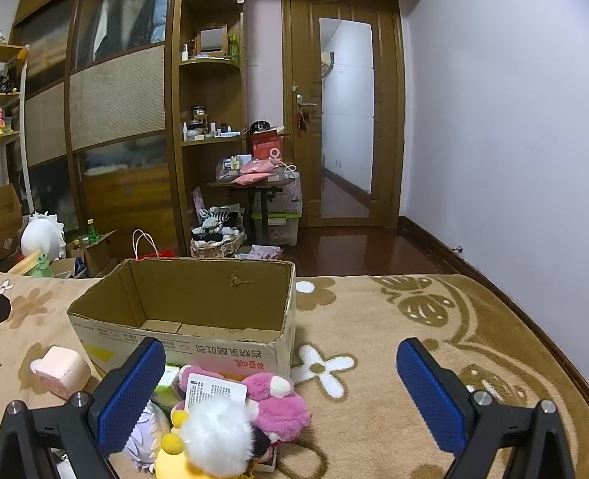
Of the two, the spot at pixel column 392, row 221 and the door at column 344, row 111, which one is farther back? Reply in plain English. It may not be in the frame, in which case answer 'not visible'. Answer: Farther: the spot at pixel column 392, row 221
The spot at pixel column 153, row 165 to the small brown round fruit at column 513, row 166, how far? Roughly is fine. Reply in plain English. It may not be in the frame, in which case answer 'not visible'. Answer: not visible
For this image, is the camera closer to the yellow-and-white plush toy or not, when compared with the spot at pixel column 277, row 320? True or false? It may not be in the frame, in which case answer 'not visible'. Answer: true
